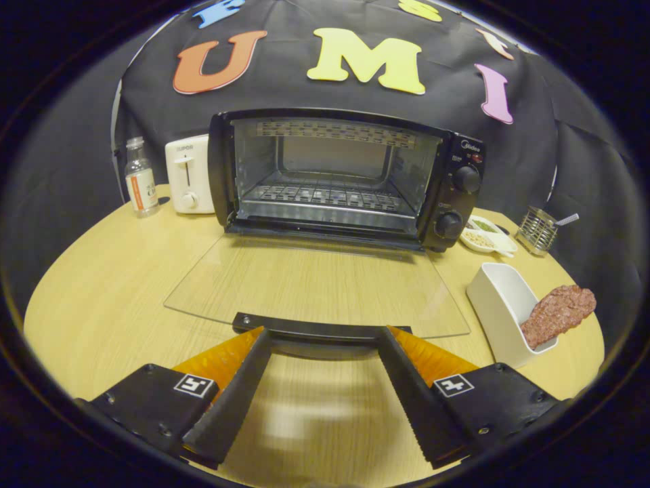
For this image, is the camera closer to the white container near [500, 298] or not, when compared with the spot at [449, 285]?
yep
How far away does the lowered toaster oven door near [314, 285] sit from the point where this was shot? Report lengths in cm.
roughly 23 centimetres
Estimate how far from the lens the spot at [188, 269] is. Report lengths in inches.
roughly 9 inches
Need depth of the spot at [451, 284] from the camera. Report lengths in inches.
roughly 10 inches
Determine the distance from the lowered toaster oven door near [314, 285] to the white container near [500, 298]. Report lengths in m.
roughly 0.20 metres
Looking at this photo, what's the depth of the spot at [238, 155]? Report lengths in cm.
roughly 25 centimetres
